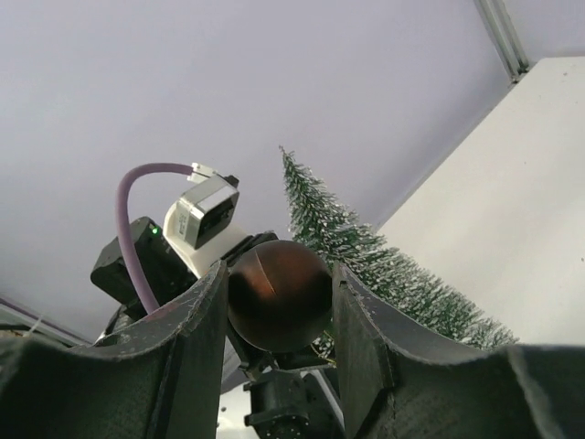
What is the true 3D distance from the spot at pixel 98,323 to the spot at pixel 530,262? No need to be exact. Tell me briefly.
=> Around 75 centimeters, point to point.
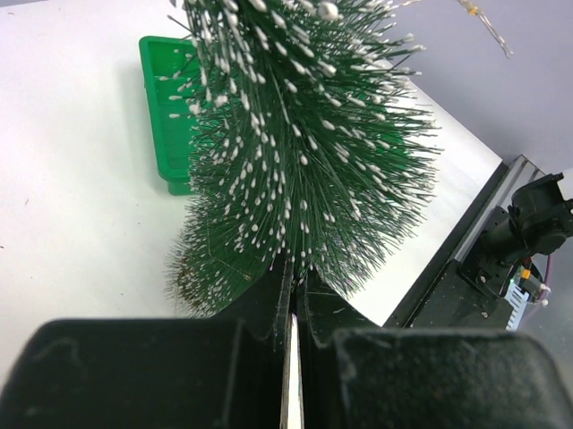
What is the true 3D distance from the spot at pixel 559,363 to the spot at pixel 242,248? No need to be exact. Tell me briefly.
=> Around 58 centimeters, point to point.
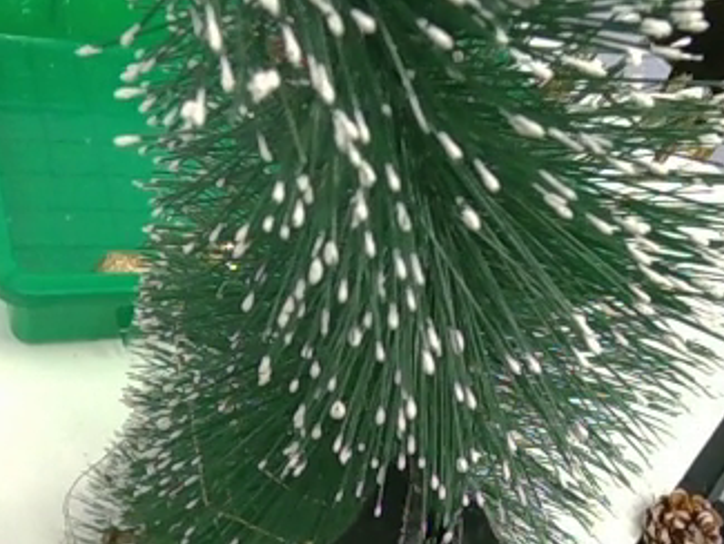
What is the true 3D distance from the spot at pixel 720,27 to the spot at pixel 593,159? No need to be exact. Tell me briefly.
=> Around 3 centimeters, point to point.
